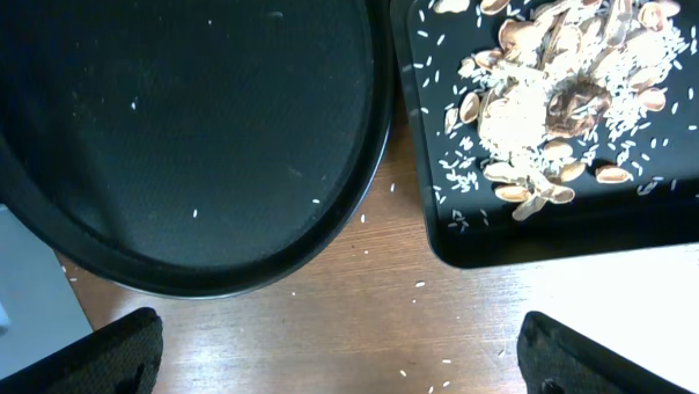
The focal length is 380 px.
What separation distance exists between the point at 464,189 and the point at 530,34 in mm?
107

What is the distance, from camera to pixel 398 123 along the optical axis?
0.27m

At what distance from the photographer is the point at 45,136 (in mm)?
309

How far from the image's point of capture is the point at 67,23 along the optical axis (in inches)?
10.92

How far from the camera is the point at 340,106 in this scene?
0.27 metres

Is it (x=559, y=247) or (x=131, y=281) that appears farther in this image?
(x=131, y=281)

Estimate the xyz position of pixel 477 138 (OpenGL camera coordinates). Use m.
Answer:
(0.088, 0.040, -0.261)

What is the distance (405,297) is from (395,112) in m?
0.15

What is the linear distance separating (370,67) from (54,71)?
254 mm

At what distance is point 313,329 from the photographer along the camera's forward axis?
0.33 metres

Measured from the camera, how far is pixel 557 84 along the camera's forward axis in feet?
0.77

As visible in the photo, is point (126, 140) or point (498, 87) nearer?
point (498, 87)

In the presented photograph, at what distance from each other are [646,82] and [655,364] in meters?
0.22

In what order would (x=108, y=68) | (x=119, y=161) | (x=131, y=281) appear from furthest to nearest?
1. (x=131, y=281)
2. (x=119, y=161)
3. (x=108, y=68)

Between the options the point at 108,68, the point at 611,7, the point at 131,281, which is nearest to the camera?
the point at 611,7

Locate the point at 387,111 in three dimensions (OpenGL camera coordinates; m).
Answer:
(0.025, 0.057, -0.250)

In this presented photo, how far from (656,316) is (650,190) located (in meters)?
0.10

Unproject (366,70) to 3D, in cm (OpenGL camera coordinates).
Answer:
(1.1, 8.7, -25.7)

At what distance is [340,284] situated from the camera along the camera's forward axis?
315 millimetres

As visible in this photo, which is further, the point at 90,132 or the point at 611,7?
the point at 90,132

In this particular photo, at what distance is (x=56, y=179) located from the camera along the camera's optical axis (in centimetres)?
32.0

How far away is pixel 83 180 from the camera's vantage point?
0.32 meters

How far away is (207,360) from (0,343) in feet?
0.54
